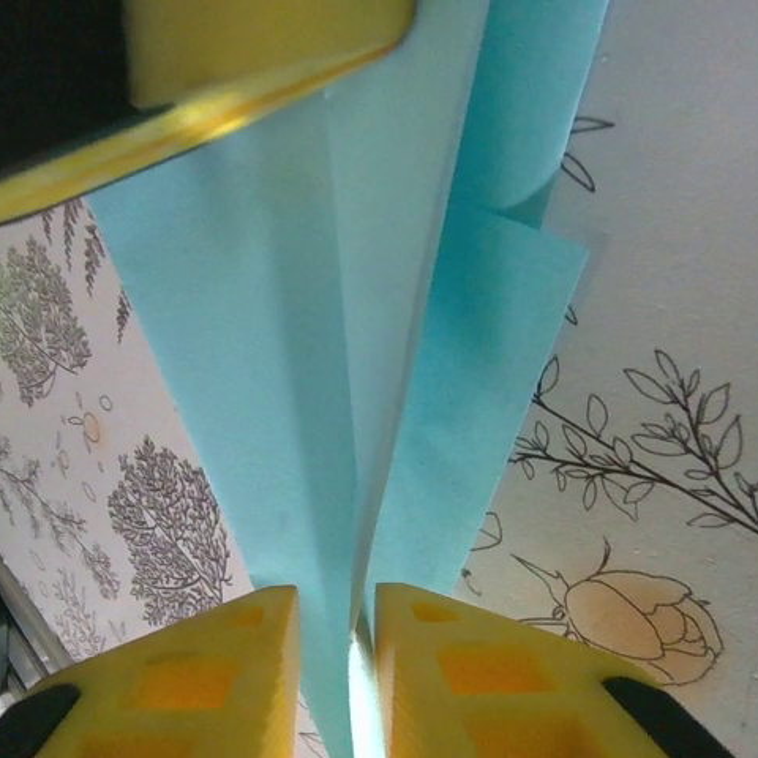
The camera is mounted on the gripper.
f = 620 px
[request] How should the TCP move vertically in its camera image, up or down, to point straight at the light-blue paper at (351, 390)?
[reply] It has to go up to point at the light-blue paper.
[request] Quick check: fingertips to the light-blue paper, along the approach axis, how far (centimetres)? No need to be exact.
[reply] Approximately 2cm.
